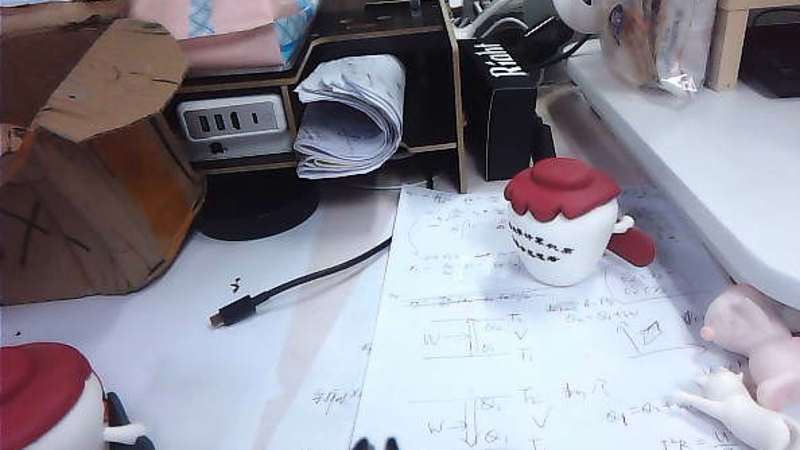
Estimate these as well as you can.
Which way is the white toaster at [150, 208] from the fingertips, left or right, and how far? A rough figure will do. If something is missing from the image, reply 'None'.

None

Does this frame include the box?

yes

